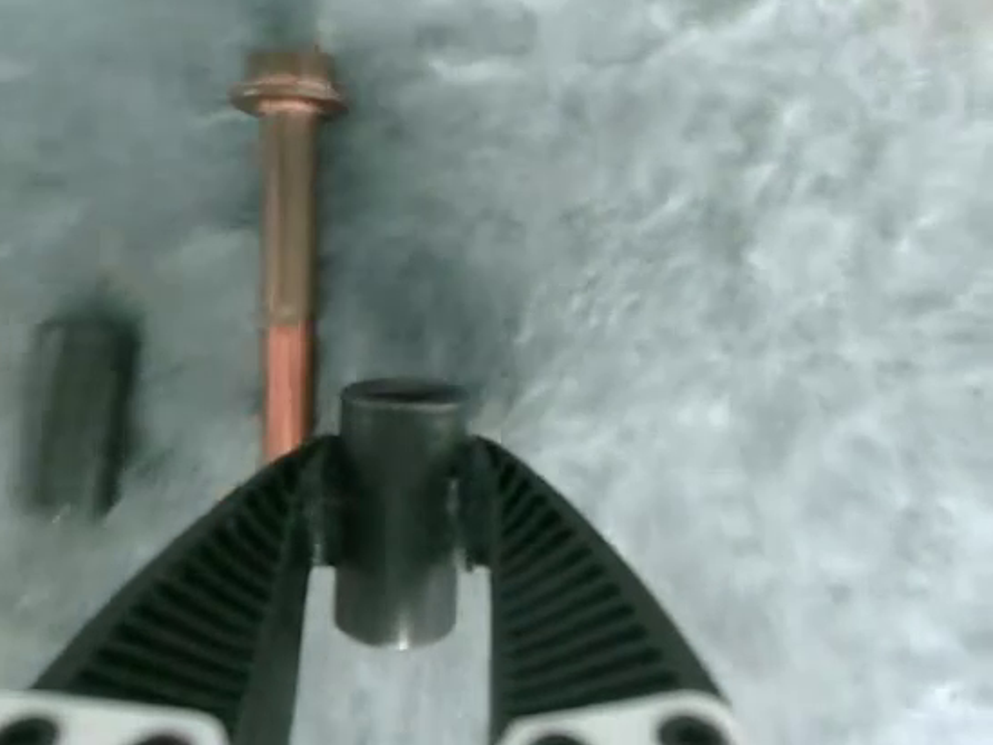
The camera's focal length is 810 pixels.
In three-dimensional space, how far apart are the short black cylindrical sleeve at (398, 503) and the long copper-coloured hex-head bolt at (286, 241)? Straight line: 0.059 metres.
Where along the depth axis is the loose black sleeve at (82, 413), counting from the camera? Maybe 0.154 metres.
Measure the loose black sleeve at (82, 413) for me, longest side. It measures roughly 0.040 metres.
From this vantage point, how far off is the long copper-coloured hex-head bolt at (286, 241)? Maybe 0.151 metres.
